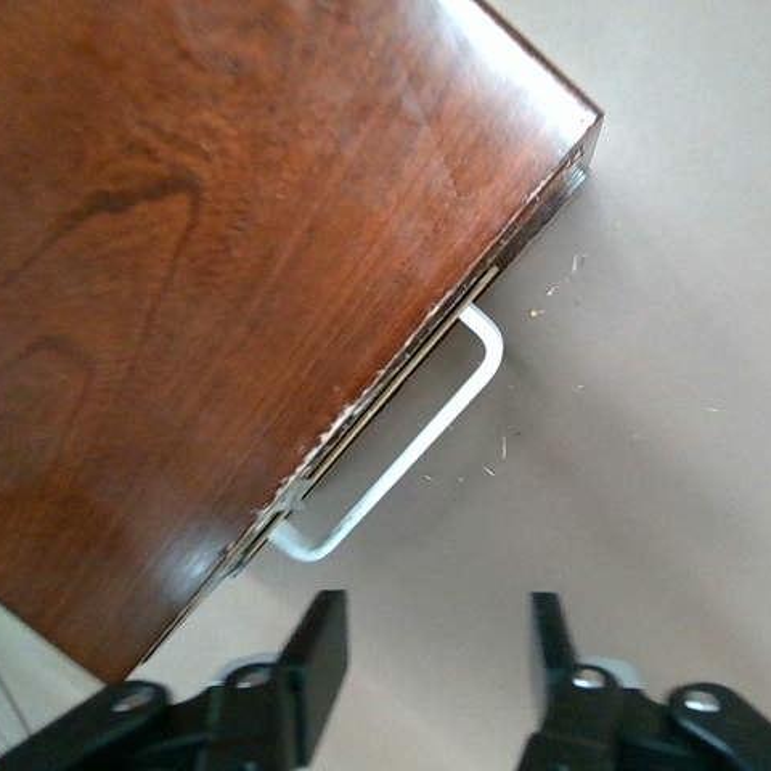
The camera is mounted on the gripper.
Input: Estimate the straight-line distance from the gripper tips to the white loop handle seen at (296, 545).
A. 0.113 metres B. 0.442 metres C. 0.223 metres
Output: C
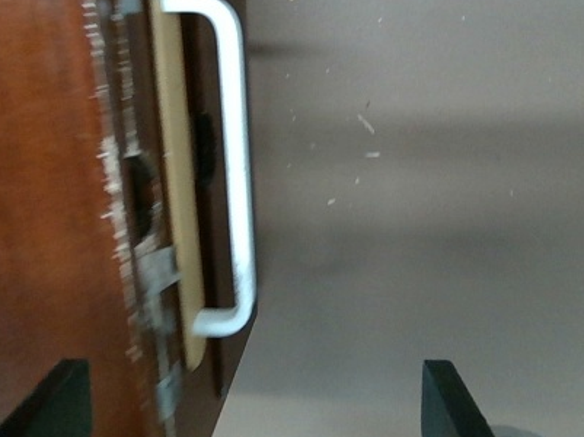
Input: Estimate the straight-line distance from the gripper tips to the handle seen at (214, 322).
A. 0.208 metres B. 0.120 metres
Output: B
